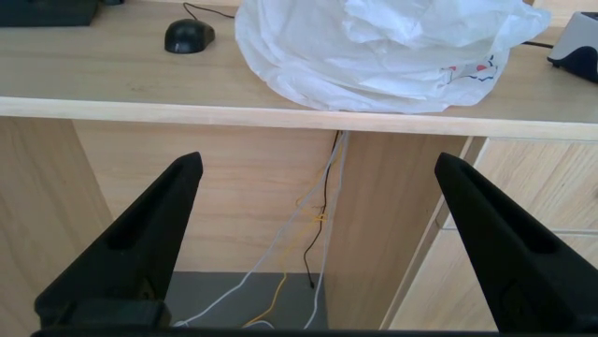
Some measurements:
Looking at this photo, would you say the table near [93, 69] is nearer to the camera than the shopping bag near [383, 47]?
No.
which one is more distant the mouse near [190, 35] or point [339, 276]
Point [339, 276].
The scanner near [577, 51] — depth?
0.347 meters.
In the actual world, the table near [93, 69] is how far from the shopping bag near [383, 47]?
0.300 meters.
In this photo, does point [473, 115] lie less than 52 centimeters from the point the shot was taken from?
Yes.
